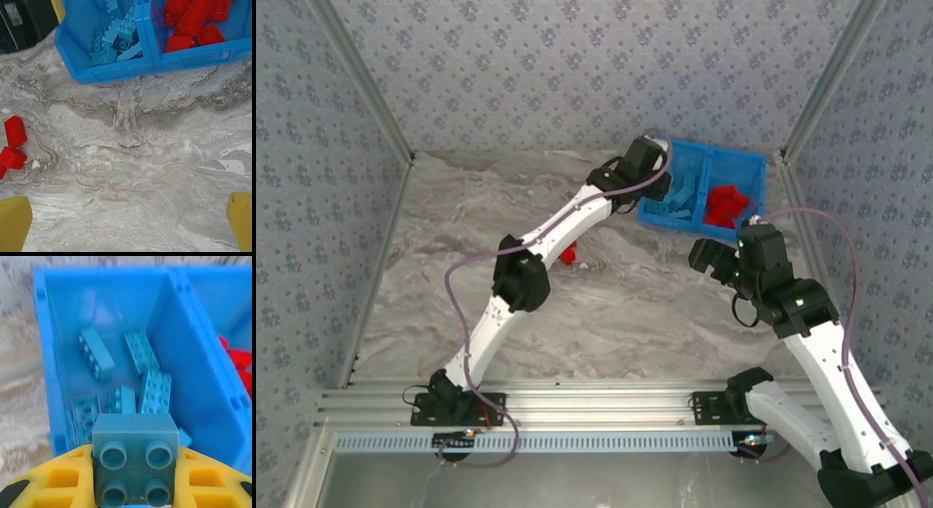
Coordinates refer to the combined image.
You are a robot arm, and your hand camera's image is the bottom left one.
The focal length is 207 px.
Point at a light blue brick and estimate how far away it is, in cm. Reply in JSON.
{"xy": [135, 460], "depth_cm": 7.4}
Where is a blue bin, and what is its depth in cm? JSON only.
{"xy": [46, 366], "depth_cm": 15.7}
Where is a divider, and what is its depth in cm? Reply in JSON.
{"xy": [194, 345], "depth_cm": 20.8}
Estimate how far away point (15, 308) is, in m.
0.310
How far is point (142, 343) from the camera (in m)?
0.293
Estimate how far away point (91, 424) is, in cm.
23.4
